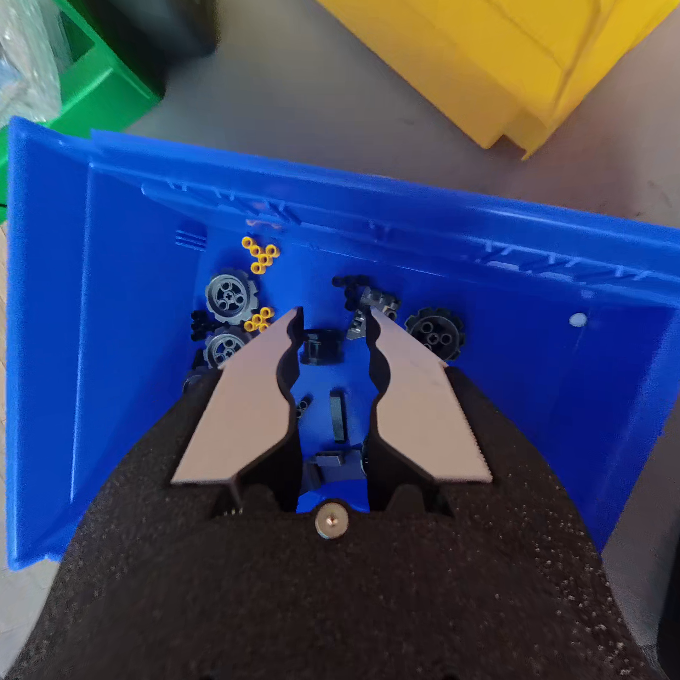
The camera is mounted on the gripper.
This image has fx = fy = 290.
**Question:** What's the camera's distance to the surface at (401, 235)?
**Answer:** 12.5 centimetres

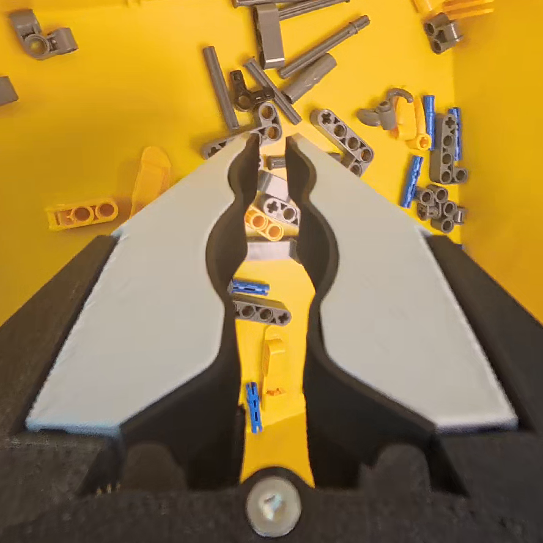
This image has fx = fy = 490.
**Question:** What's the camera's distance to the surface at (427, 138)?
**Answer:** 20.3 centimetres

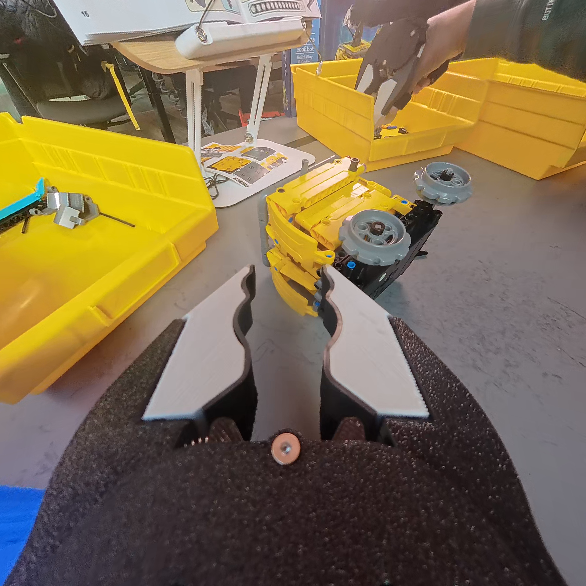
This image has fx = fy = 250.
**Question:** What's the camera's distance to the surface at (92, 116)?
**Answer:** 160.8 centimetres

